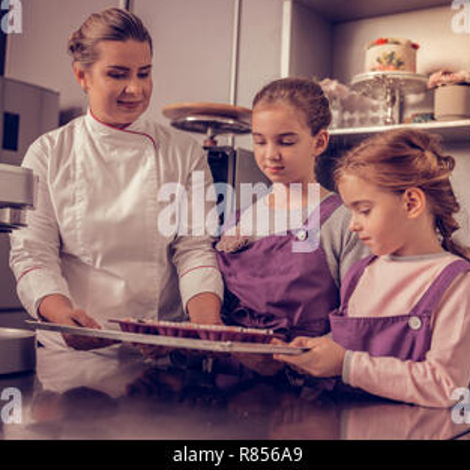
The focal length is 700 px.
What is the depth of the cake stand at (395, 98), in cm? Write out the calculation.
Edge pixels: (351, 88), (429, 89)
True size ≈ 25.7 cm
Size in the image = √((429 - 351)² + (89 - 88)²) = 78 px
Distance = focal length · true size / size in the image = 700 · 25.7 / 78 = 230.6 cm
